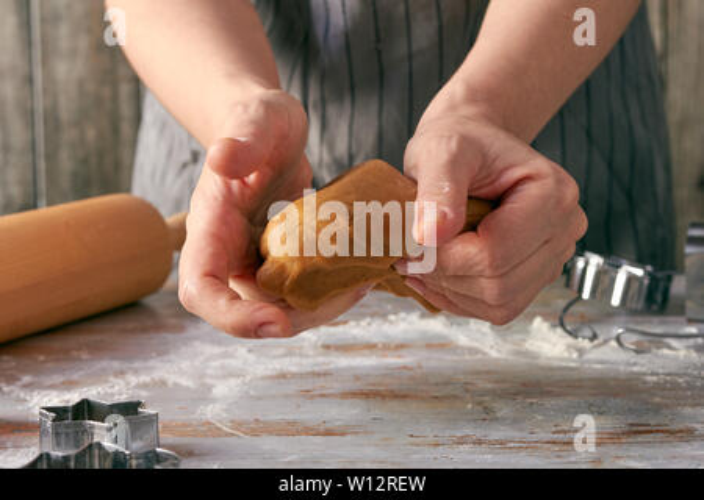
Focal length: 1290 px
Q: how long the gingerbread dough at (341,269) is (millimetres)? Format: JSON
A: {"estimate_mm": 135}
Q: Determine the physical width of the gingerbread dough at (341,269). (Unit: millimetres) Format: JSON
A: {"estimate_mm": 92}
Q: The gingerbread dough at (341,269) — depth (millimetres)? Format: JSON
A: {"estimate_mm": 731}
